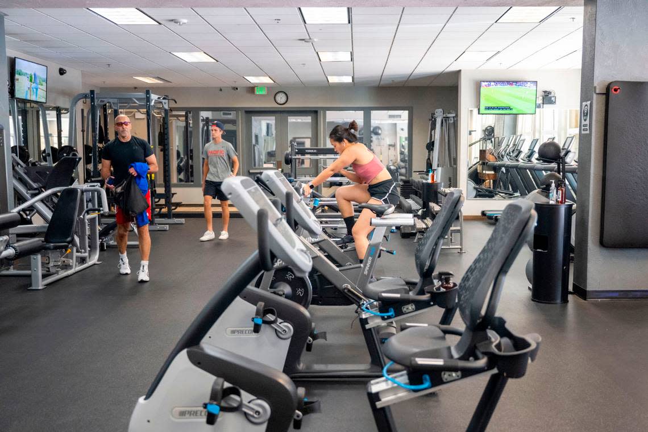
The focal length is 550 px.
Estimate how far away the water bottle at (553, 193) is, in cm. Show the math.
Endpoints: (552, 180), (552, 203)
Physical span ≈ 18.7 cm
Span in the image = 203 − 180 = 23 px
Depth = focal length × physical span / span in the image = 550 × 18.7 / 23 = 447.2 cm
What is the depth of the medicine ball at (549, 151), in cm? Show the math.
Endpoints: (537, 151), (562, 151)
Physical span ≈ 20.8 cm
Span in the image = 562 − 537 = 25 px
Depth = focal length × physical span / span in the image = 550 × 20.8 / 25 = 457.6 cm
